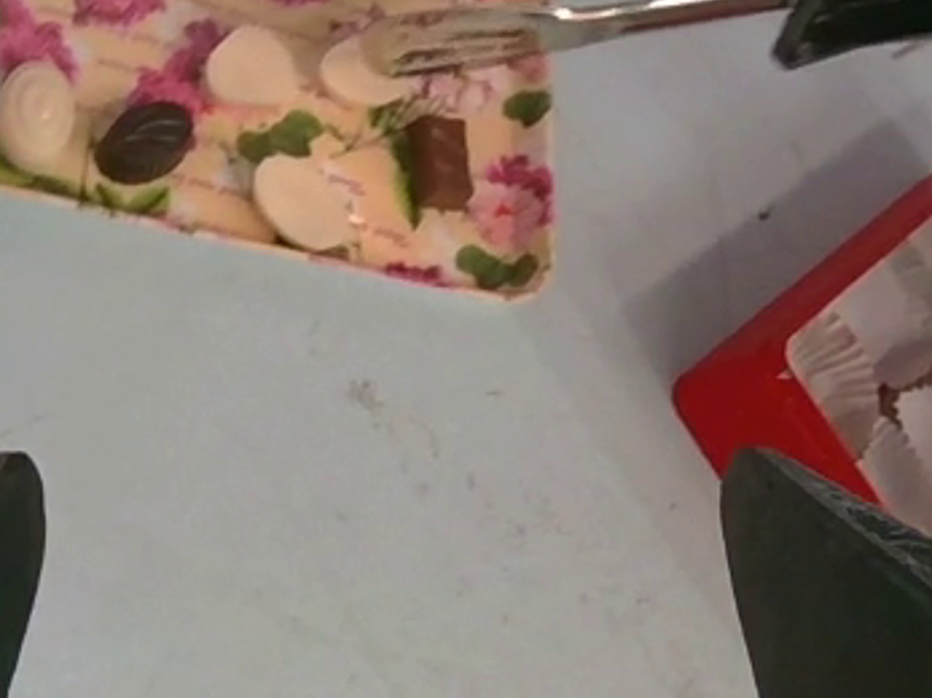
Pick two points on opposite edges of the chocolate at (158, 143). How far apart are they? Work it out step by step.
Physical size ≈ 3.2 cm
Edge pixels: (98, 143), (192, 143)
Size in pixels = 192 - 98 = 94 px
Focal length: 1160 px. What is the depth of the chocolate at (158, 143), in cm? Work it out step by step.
Distance = focal length * physical size / size in pixels = 1160 * 3.2 / 94 = 39.5 cm
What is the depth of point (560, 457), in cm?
45.4
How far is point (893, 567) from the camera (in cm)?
10.0
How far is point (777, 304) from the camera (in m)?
0.505
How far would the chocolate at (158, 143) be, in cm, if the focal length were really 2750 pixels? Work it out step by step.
Distance = focal length * physical size / size in pixels = 2750 * 3.2 / 94 = 93.6 cm
